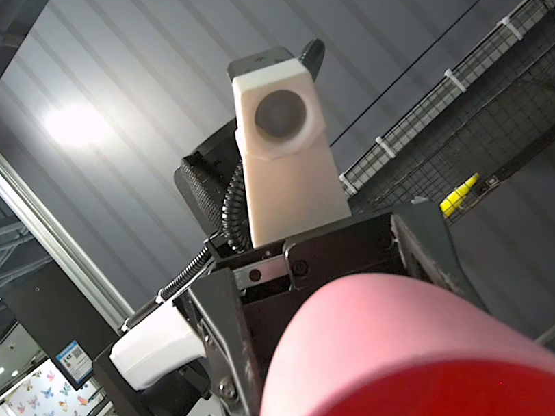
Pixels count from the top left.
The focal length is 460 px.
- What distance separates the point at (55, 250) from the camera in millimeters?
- Roughly 827 millimeters.
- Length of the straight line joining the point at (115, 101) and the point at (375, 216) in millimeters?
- Roughly 667 millimeters.
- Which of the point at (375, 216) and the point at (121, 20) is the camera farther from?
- The point at (121, 20).
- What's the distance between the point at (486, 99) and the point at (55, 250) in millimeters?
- Roughly 747 millimeters.
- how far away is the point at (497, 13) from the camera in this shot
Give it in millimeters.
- Roughly 634 millimeters.
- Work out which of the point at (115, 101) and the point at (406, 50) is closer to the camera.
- The point at (406, 50).
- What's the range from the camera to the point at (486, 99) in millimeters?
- Roughly 645 millimeters.
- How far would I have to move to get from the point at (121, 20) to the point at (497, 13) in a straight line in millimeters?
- Roughly 564 millimeters.
